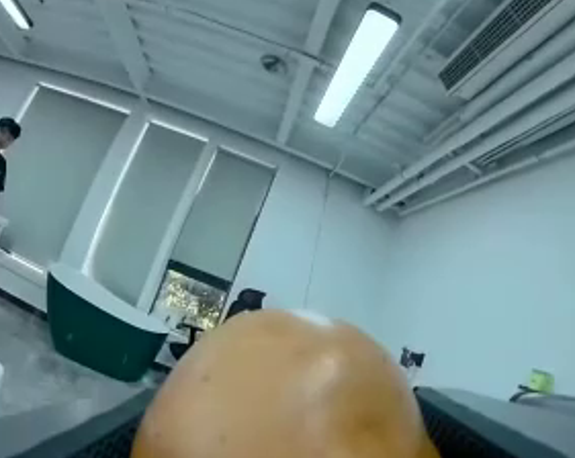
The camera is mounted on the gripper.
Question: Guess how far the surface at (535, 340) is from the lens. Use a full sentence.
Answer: The estimated depth of the surface at (535, 340) from the camera is 1.30m.

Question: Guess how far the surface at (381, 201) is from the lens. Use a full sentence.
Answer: The estimated depth of the surface at (381, 201) from the camera is 3.44m.

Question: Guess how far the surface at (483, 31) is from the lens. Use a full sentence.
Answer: The estimated depth of the surface at (483, 31) from the camera is 1.31m.

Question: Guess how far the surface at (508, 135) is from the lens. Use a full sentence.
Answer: The estimated depth of the surface at (508, 135) from the camera is 1.66m.

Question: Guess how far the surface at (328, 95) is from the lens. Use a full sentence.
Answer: The estimated depth of the surface at (328, 95) from the camera is 2.09m.

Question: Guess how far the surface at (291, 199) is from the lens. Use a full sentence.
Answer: The estimated depth of the surface at (291, 199) from the camera is 3.47m.

